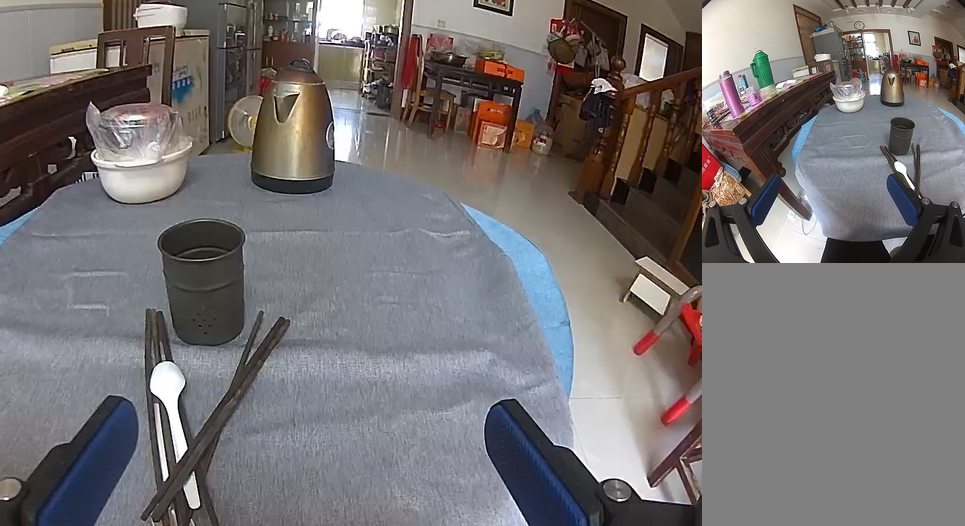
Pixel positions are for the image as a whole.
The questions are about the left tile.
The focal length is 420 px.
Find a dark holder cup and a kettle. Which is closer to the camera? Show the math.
Dark holder cup: at (205, 288), depth ≈ 36.0 cm
Kettle: at (293, 132), depth ≈ 67.9 cm
Depths: 36.0 < 67.9
Closer to the camera: dark holder cup
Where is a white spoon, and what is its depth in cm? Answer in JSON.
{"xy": [168, 383], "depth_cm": 33.1}
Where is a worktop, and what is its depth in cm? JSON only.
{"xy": [369, 288], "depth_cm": 50.0}
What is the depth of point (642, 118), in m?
2.178
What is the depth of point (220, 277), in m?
0.360
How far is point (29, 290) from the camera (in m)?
0.444
